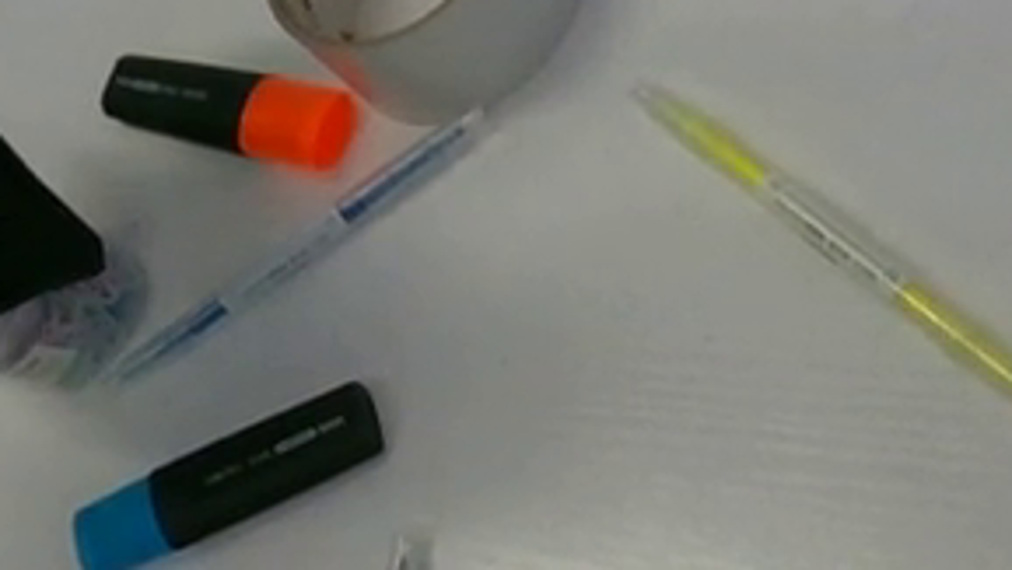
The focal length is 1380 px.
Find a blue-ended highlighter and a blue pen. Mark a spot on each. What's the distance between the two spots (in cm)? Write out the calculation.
Blue-ended highlighter: pixel (309, 442), depth ~ 39.6 cm
Blue pen: pixel (456, 134), depth ~ 41.1 cm
Gap across the image ~ 10.2 cm
Depth gap = 41.1 - 39.6 = 1.5 cm
Distance = sqrt(gap across the image**2 + depth gap**2) = sqrt(10.2**2 + 1.5**2) = 10.3 cm
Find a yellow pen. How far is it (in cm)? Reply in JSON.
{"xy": [793, 197], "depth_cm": 35.3}
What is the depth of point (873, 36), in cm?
35.4
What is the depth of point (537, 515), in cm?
36.9
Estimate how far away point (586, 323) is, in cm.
37.5
